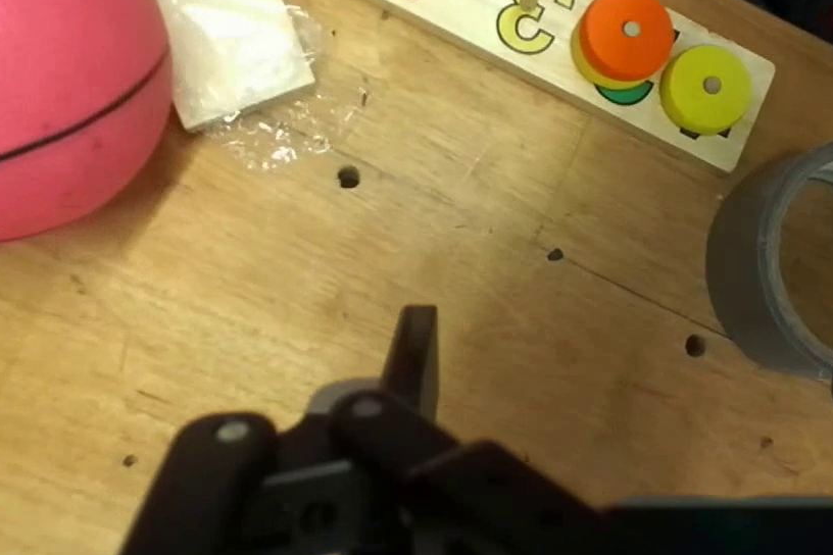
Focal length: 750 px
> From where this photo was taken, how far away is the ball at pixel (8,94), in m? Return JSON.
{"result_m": 0.196}
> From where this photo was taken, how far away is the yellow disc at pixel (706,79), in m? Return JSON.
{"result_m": 0.304}
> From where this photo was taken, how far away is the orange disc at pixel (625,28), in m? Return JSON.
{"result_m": 0.291}
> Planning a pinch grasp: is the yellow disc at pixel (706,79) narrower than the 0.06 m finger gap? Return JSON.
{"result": true}
